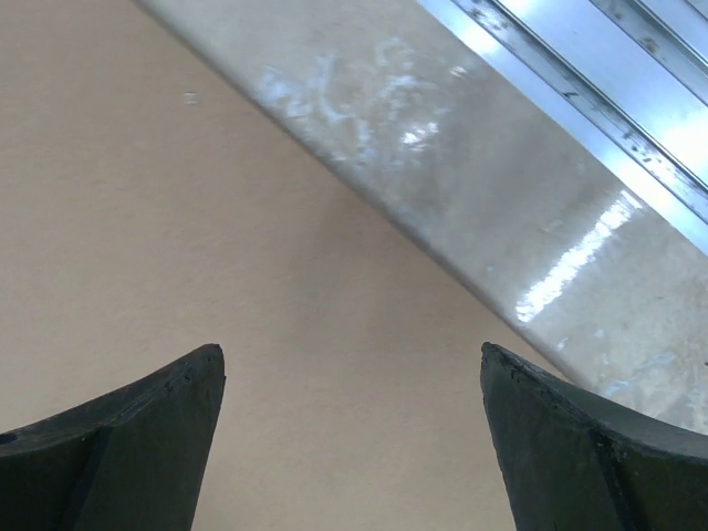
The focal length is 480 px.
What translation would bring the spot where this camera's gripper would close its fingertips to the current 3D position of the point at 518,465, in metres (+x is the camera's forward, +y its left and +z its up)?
(-0.034, -0.040, -0.020)

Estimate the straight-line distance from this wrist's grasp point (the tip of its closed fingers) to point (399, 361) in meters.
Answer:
0.066

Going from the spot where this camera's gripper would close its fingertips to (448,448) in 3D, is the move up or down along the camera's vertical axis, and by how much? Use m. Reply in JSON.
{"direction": "down", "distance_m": 0.055}

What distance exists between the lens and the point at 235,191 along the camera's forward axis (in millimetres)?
200

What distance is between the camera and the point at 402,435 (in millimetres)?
220

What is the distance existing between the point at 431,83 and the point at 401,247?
6.2 cm

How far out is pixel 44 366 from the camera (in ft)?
0.814

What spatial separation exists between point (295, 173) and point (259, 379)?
9.9 cm

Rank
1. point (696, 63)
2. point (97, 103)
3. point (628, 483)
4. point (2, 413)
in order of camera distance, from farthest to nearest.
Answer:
point (2, 413), point (97, 103), point (696, 63), point (628, 483)

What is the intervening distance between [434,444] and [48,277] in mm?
199

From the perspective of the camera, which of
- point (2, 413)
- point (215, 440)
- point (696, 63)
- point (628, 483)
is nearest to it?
point (628, 483)

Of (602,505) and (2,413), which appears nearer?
(602,505)

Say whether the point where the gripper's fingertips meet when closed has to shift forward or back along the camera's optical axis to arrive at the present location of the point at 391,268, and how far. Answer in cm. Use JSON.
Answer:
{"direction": "forward", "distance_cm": 4.9}

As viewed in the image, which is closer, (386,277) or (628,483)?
(628,483)

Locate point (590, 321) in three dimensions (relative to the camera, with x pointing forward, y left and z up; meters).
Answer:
(0.188, -0.093, -0.022)

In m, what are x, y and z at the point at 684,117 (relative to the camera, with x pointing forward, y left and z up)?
(0.179, -0.125, 0.056)

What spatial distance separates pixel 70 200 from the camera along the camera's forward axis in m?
0.215

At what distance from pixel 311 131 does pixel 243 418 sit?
140 mm

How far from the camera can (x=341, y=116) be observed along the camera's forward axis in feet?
0.599

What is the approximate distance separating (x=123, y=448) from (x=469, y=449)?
16.9cm

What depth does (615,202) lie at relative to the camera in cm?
17.4

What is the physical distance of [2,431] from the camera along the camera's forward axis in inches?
10.56

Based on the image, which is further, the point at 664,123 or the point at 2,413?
the point at 2,413

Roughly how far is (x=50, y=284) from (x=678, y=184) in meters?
0.283

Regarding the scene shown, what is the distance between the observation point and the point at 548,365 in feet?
0.646

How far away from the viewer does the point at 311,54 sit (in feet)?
0.585

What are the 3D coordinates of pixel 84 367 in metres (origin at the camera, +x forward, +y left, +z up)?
(0.243, 0.137, -0.052)
